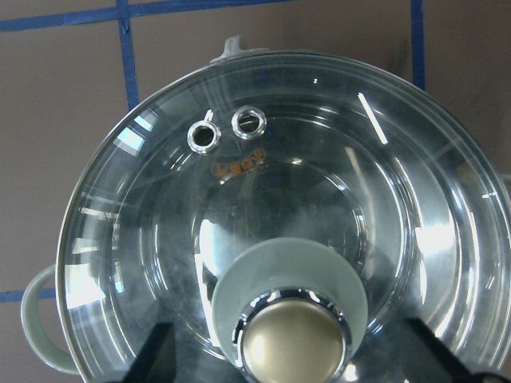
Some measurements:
Input: teleop check: sideways distance from claw to the lid at <238, 187>?
Output: 27mm to the left
Input: what's the forward distance to the lid at <238, 187> from the fingertips along the gripper's axis
Output: 125mm
Input: Is it an upward or downward move in the gripper's image to point at the lid at <238, 187>?
Output: Up
